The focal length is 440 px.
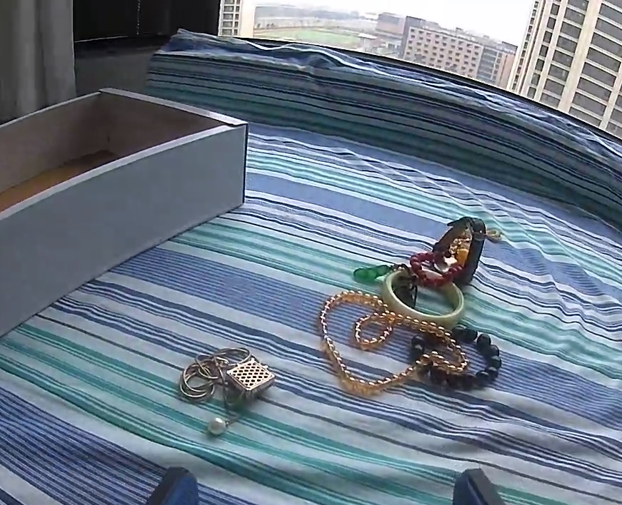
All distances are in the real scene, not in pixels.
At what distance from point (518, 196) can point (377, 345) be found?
1.487ft

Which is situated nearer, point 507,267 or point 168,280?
point 168,280

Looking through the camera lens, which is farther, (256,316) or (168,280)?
(168,280)

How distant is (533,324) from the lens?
0.389 metres

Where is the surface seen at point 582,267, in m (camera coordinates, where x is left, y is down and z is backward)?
(-0.357, 0.003, -0.504)

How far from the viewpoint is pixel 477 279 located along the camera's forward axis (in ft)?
1.430

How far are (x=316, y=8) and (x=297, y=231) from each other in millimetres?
632

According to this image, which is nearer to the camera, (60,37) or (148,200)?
(148,200)

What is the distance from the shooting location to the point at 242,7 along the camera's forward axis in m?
0.885

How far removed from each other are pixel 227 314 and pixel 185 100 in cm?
61.1

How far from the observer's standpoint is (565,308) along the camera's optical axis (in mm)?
421

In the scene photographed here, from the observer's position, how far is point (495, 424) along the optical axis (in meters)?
0.283

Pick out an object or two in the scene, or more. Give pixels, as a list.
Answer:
- rings (228, 377)

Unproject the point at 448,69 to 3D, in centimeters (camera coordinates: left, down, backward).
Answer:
(-27.2, -39.0, -82.0)

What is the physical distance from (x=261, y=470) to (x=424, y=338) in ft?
0.593

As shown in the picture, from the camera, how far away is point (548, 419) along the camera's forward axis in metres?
0.292

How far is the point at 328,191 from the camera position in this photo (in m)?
0.564

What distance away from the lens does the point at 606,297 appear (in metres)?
0.440
